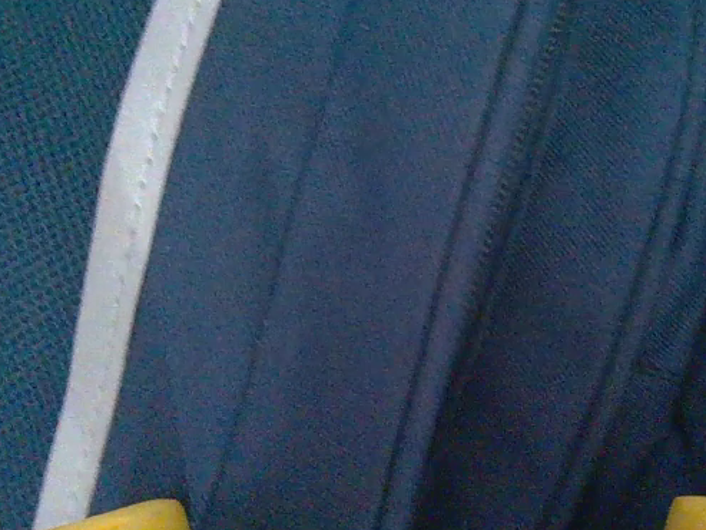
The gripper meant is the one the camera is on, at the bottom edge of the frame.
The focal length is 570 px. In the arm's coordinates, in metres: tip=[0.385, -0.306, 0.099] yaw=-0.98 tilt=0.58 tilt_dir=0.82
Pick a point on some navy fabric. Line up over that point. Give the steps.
Navy fabric: at (46, 43)
Where the gripper would land: (436, 511)
Error right in the picture: about -0.057 m
Error up in the picture: about 0.079 m
Picture right, in the arm's axes = (cos(yaw), sin(yaw)) = (cos(-0.98), sin(-0.98)) = (0.557, -0.830)
Picture up, in the arm's axes = (-sin(yaw), cos(yaw)) = (0.830, 0.557)
Move = error right * picture right + error up * picture up = -0.057 * (0.557, -0.830) + 0.079 * (0.830, 0.557) = (0.034, 0.091) m
Goal = tip + move = (0.385, -0.306) + (0.034, 0.091) = (0.419, -0.215) m
Distance to move = sqrt(0.034^2 + 0.091^2) = 0.097 m
Already lined up (within 0.02 m)? 0.097 >= 0.02, so no
